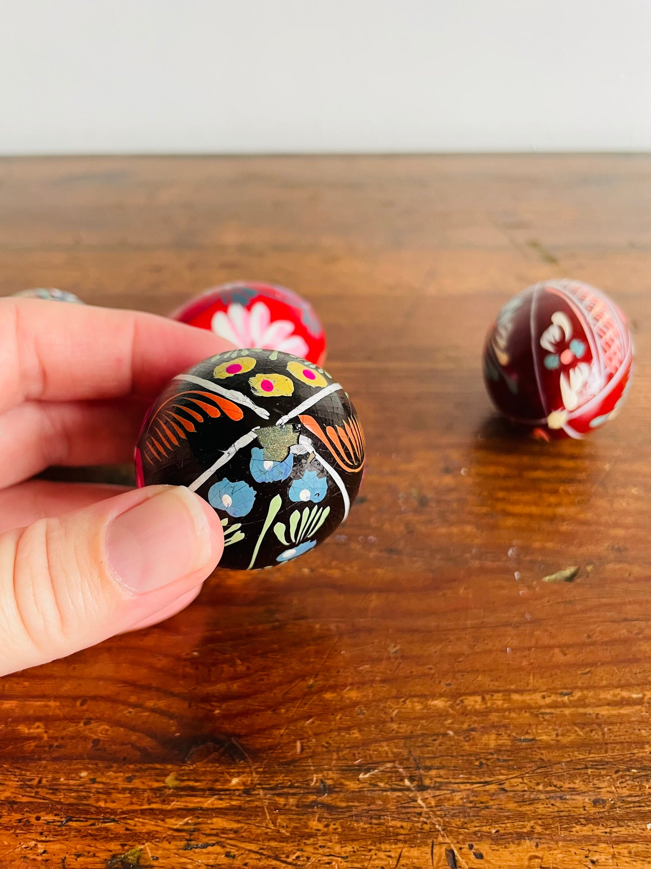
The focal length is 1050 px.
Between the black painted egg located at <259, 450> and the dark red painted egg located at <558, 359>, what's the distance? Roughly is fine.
~3 inches
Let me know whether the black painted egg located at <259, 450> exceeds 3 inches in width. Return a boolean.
False
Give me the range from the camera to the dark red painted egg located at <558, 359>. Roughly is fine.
~9 inches
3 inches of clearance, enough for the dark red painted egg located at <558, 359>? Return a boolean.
True
